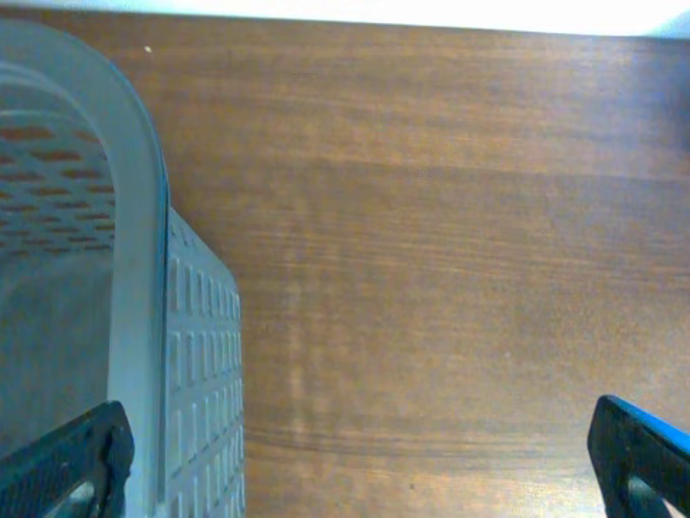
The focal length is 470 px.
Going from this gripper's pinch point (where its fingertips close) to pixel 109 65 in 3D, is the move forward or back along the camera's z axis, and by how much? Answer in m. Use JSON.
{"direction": "forward", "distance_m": 0.080}

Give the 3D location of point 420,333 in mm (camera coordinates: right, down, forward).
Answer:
(69, 68, 424)

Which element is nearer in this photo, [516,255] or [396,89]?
[516,255]

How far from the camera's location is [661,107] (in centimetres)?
44.4

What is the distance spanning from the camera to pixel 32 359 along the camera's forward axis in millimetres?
433

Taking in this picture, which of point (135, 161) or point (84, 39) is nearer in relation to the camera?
point (135, 161)

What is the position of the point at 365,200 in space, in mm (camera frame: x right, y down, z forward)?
(20, -56, 447)

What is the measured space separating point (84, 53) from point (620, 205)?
44.1 centimetres

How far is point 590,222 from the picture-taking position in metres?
0.431

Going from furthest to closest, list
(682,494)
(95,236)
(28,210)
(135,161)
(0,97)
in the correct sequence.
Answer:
1. (95,236)
2. (28,210)
3. (0,97)
4. (135,161)
5. (682,494)

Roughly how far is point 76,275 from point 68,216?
0.109 meters

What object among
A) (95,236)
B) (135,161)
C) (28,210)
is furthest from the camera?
(95,236)

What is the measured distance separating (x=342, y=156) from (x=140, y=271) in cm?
31.7

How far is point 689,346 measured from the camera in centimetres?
40.7

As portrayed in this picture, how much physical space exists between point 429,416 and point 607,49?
0.402 m

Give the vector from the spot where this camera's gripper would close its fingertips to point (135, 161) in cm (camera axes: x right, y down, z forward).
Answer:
(-7.7, -6.9, 7.4)

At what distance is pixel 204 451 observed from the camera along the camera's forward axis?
262 millimetres

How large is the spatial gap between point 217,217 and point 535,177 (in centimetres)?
30.7

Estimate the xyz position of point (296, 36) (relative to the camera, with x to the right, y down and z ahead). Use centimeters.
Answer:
(-4.9, -22.7, 47.9)

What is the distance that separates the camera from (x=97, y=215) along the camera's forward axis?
13.99 inches

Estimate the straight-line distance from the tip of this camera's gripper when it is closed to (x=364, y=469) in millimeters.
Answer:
347

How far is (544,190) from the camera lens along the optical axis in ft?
1.437

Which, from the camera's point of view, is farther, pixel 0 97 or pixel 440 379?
pixel 440 379

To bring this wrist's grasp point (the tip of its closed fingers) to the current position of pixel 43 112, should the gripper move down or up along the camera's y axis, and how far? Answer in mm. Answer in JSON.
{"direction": "up", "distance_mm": 99}

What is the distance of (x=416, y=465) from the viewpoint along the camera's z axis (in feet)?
1.330

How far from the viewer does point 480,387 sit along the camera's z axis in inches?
16.25

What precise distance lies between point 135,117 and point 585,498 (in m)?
0.443
